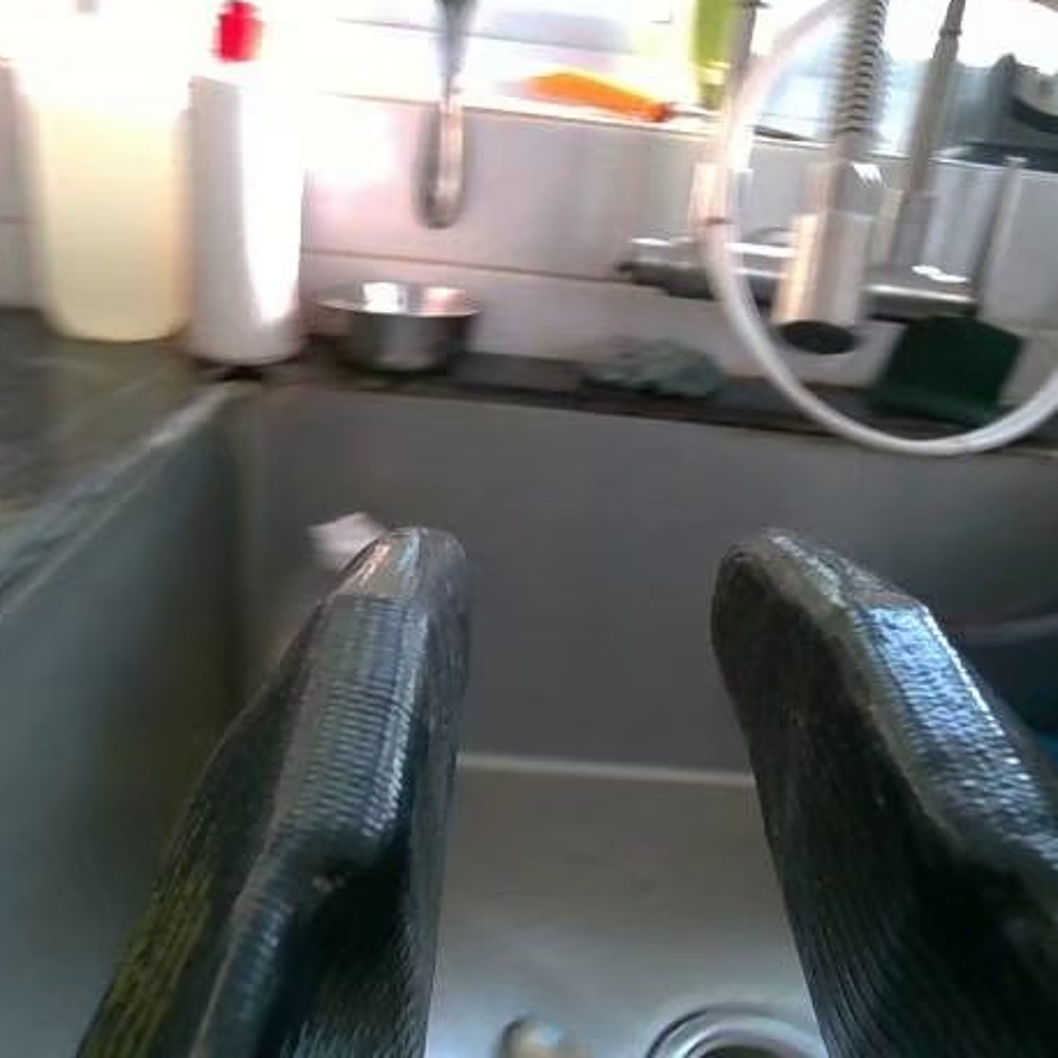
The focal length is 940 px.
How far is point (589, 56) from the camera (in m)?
0.518
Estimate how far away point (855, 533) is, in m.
0.488
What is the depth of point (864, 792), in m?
0.064
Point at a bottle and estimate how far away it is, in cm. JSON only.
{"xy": [246, 167], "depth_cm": 41.7}
